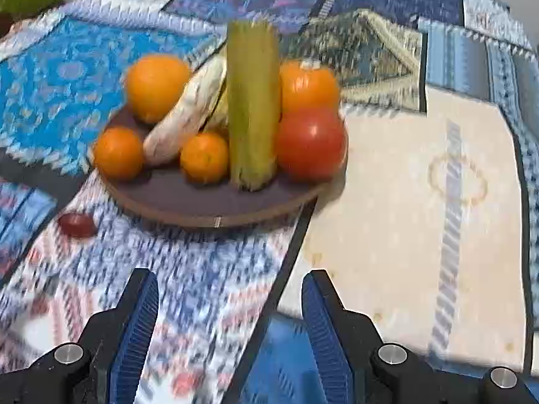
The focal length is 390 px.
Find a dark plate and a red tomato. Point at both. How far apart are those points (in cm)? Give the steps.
Dark plate: pixel (160, 194), depth ~ 27.0 cm
Red tomato: pixel (309, 135), depth ~ 23.8 cm
Gap in the image plane ~ 10.5 cm
Depth gap = 27.0 - 23.8 = 3.2 cm
Straight-line distance = sqrt(gap in the image plane**2 + depth gap**2) = sqrt(10.5**2 + 3.2**2) = 11.0 cm
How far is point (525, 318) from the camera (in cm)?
18.7
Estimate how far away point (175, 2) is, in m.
0.512
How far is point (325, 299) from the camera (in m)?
0.099
